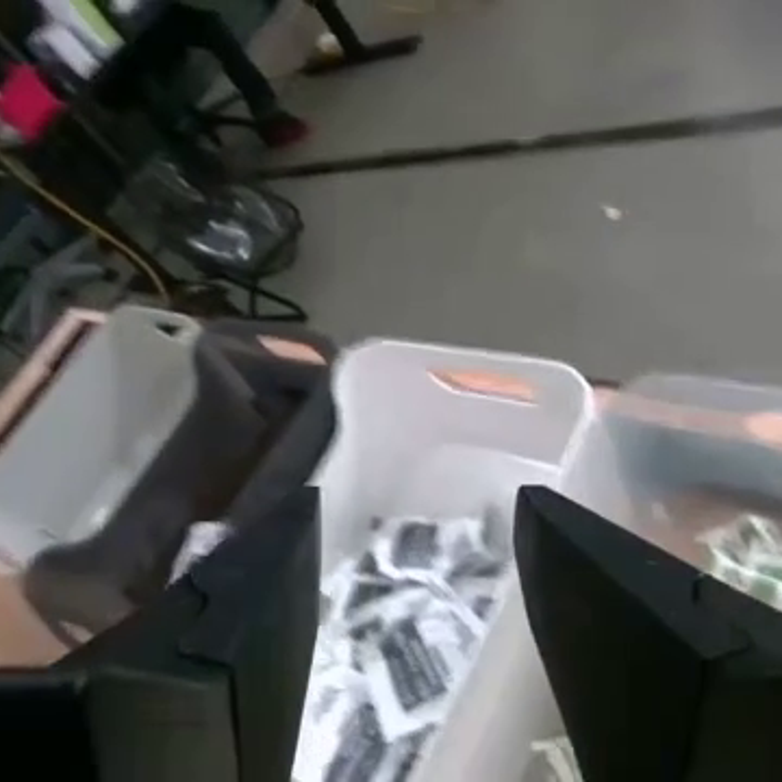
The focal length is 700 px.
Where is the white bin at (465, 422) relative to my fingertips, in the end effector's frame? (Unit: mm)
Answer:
It's 41 mm to the right, 84 mm down and 228 mm forward.
